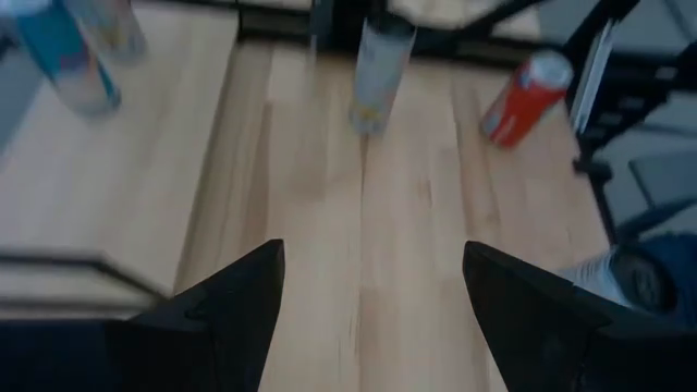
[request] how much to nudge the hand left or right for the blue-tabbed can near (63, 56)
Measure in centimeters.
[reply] I'd say 28 centimeters to the left.
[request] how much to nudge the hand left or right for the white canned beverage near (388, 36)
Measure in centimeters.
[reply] I'd say 3 centimeters to the right.
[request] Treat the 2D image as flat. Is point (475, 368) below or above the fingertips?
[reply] In the 2D image, point (475, 368) is below the fingertips.
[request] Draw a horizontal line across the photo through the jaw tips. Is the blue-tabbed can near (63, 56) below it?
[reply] No.
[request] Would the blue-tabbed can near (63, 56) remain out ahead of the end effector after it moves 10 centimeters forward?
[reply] yes
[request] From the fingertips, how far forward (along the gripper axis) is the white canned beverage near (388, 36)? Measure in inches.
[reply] 12 inches.
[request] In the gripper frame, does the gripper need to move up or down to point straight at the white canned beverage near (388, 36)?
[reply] You'd move up.
